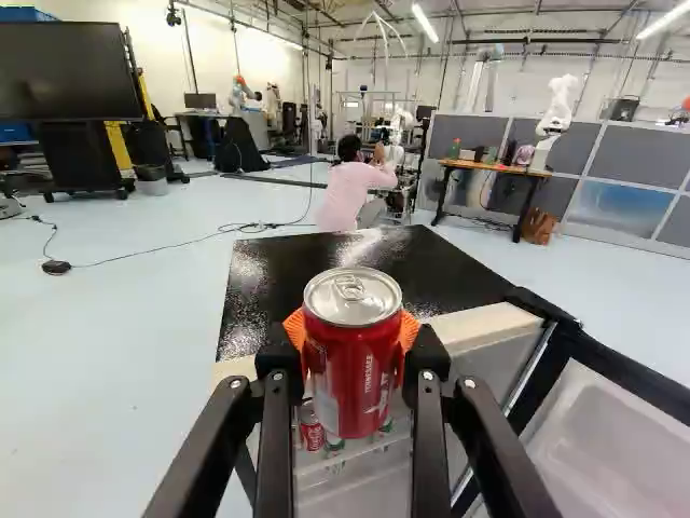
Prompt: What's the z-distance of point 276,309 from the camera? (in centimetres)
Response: ~38.4 centimetres.

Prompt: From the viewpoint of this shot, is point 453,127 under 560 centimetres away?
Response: Yep.

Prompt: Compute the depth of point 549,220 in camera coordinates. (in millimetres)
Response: ~2700 millimetres.

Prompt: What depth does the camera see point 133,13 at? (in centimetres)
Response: ~438.2 centimetres.

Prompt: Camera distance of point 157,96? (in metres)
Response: ~5.336 metres.

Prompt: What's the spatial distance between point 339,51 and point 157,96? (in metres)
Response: ~4.762 metres.

